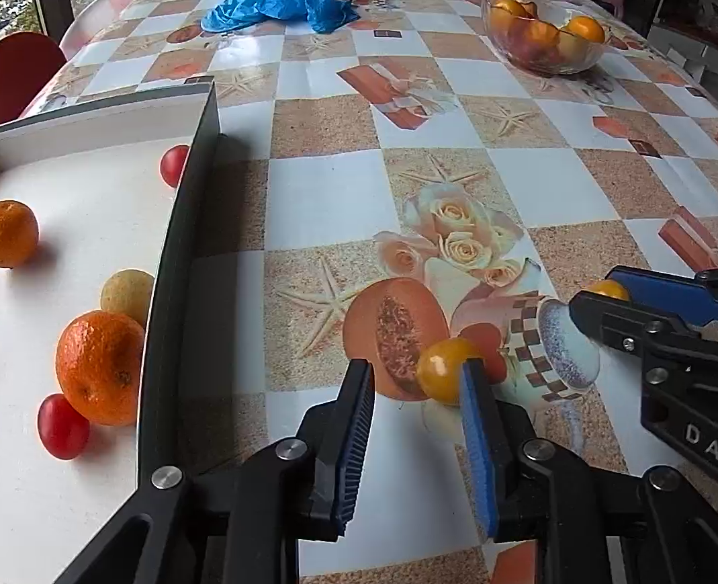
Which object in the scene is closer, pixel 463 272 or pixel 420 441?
pixel 420 441

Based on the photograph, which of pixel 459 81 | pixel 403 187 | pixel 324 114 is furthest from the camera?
pixel 459 81

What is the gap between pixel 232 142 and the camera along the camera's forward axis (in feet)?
0.738

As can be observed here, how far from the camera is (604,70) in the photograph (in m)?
0.317

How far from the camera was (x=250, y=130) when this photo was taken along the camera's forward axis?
0.232 meters

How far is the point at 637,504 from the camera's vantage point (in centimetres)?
5.8

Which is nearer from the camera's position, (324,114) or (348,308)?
(348,308)

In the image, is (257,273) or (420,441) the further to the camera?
(257,273)

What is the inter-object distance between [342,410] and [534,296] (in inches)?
4.29

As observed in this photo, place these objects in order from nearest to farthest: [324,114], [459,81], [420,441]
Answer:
[420,441]
[324,114]
[459,81]

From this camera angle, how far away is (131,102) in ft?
0.669

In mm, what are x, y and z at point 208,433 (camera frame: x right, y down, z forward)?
(-54, 50, 134)

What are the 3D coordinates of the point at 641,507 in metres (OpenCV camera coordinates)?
(0.051, 0.042, 0.057)

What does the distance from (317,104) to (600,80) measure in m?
0.267

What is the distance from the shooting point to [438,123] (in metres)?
0.239

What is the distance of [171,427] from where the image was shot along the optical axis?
0.128 m

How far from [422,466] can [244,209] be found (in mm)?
140

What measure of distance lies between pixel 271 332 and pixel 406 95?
0.622 feet

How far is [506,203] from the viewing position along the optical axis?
7.86 inches

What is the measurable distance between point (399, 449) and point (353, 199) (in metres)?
0.120

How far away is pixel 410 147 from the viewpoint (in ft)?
0.729

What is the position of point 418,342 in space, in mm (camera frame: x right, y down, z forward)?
(22, 19, 156)

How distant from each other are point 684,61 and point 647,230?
8.172 feet
